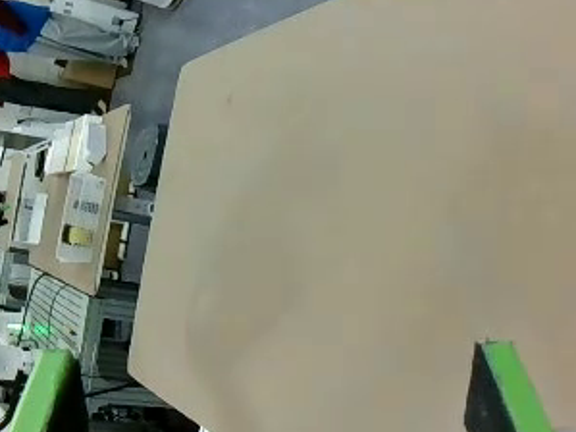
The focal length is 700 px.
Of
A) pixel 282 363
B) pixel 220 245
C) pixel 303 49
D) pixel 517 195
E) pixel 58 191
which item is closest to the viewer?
pixel 517 195

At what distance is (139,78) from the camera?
4423mm

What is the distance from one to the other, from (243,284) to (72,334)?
4.560 feet

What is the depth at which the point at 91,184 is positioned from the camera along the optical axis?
6.634ft

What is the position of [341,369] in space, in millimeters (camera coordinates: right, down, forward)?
(57, 162, 726)

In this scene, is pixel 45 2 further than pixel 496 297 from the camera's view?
Yes

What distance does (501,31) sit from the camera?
0.61m

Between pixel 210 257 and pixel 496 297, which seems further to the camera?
pixel 210 257

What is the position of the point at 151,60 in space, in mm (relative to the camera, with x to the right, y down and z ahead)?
(-861, -976, 4280)

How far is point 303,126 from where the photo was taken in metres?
0.88

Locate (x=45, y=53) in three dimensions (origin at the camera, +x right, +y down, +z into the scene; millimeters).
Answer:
(-1689, -1124, 4578)

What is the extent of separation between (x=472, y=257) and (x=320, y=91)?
34.8 cm

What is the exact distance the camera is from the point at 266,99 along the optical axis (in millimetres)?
981

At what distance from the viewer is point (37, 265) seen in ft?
7.86

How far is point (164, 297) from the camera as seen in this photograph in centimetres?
117.2

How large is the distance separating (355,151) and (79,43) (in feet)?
13.70

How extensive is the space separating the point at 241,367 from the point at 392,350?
0.30 meters

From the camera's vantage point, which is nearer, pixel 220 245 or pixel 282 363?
pixel 282 363

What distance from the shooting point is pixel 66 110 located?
4.65 m

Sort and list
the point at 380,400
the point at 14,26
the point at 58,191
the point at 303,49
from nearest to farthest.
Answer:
the point at 380,400 < the point at 303,49 < the point at 58,191 < the point at 14,26

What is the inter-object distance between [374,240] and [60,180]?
6.029 feet

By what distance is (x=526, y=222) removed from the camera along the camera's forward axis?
552 mm

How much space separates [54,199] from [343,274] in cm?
179.9
